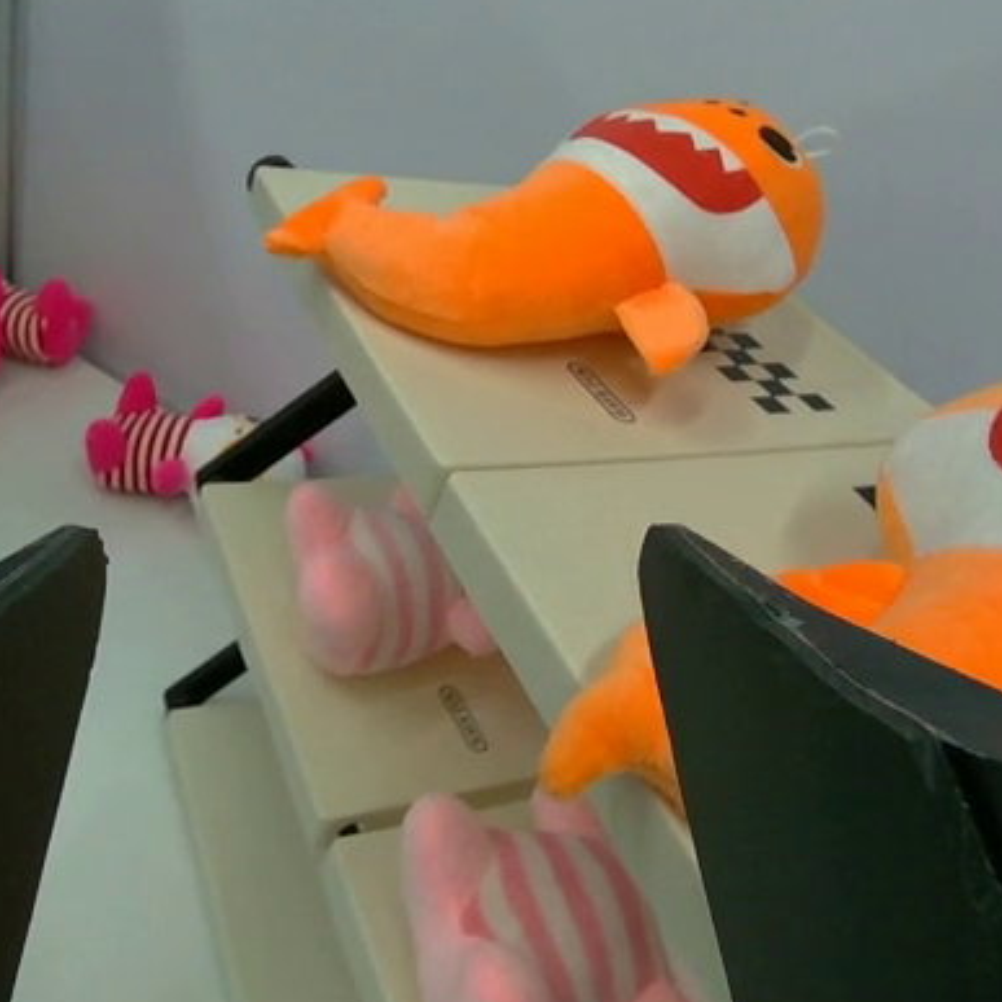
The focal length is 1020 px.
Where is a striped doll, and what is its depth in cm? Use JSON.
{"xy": [381, 599], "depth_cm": 46.9}
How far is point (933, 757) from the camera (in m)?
0.072
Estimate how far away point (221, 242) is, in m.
0.956
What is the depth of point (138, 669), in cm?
76.2
